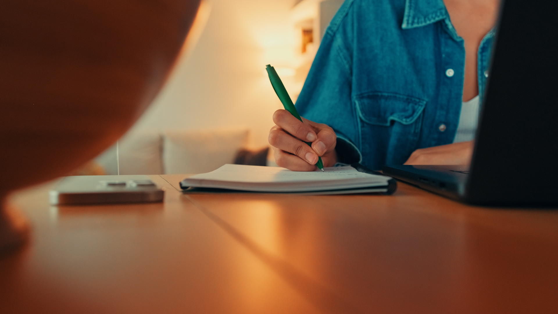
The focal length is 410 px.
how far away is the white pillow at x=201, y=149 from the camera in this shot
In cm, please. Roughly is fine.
~197 centimeters

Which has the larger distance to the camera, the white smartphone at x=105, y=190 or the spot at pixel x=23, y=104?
the white smartphone at x=105, y=190

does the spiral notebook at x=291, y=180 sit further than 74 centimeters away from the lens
no

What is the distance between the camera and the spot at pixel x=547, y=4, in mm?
~226 millimeters

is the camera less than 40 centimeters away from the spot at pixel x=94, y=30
yes

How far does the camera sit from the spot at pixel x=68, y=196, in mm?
~303 millimeters

